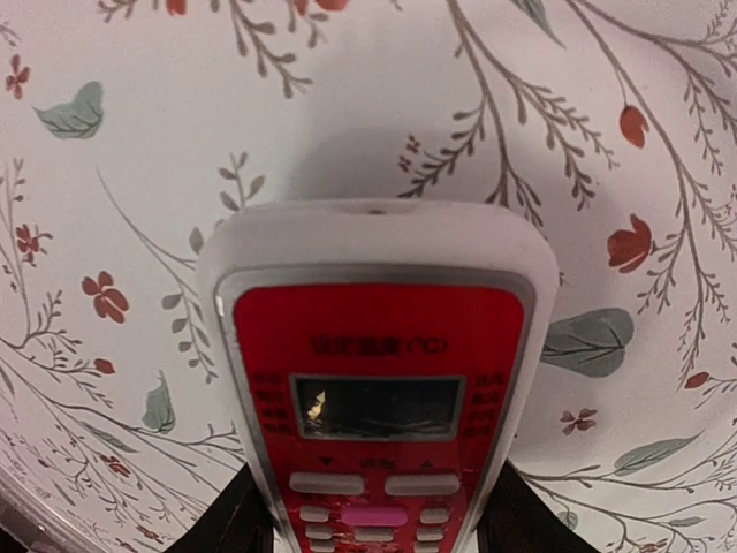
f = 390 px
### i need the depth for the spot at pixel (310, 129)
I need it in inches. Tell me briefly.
2.7 in or so.

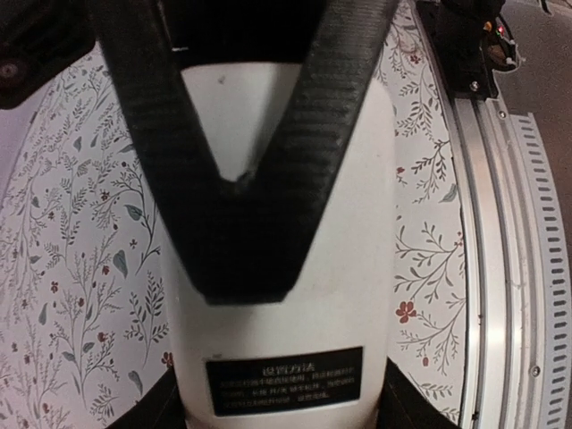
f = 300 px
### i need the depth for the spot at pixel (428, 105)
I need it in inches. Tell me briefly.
12.0 in or so.

